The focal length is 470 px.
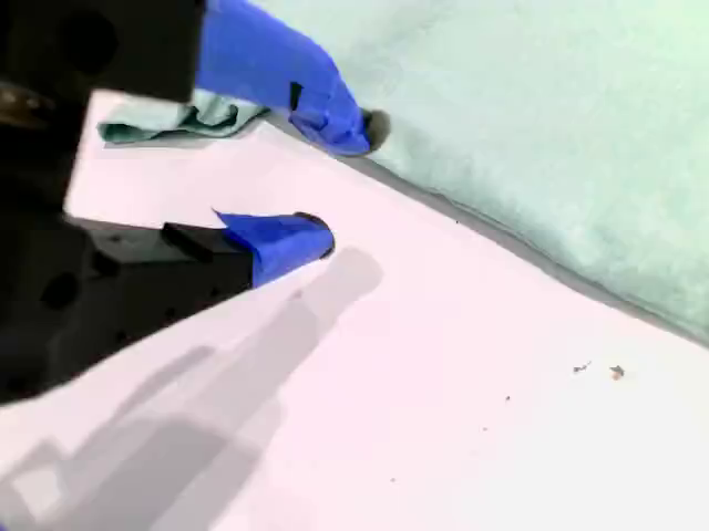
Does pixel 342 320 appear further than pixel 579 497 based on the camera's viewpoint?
Yes

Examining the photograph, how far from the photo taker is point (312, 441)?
4.83 inches

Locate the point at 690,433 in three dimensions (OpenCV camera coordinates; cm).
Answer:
(6.5, 4.1, 10.3)

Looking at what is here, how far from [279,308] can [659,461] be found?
0.108 metres

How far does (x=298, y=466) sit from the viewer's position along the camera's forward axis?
12.0 cm

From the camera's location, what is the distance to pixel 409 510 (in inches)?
4.20

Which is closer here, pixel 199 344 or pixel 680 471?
pixel 680 471

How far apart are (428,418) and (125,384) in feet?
0.313

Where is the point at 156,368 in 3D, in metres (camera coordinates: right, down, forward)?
(-0.069, 0.039, 0.151)

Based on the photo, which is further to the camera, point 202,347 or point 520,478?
point 202,347

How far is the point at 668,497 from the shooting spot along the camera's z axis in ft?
0.317

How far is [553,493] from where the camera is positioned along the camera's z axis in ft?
0.333

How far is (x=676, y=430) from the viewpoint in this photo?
0.104 meters

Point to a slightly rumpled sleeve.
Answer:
(167, 124)

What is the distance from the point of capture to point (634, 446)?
4.08 inches

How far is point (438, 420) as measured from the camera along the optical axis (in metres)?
0.118

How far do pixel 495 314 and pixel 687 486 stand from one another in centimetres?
5.6
